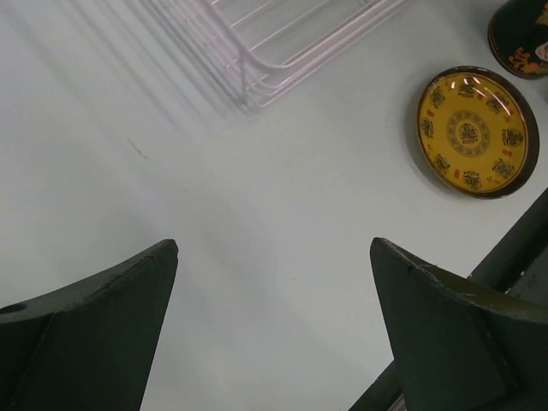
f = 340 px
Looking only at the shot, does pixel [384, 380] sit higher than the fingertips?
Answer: No.
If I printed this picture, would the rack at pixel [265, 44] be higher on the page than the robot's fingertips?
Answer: Yes.
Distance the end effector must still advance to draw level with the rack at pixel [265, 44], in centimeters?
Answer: Something like 27.4 centimeters.
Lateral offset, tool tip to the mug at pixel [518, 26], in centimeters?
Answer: Maybe 26.9 centimeters to the right.
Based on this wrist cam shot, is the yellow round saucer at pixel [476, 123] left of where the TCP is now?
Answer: No
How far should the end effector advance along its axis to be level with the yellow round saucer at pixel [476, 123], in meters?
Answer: The yellow round saucer at pixel [476, 123] is 0.232 meters ahead.
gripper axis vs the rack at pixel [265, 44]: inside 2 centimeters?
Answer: No
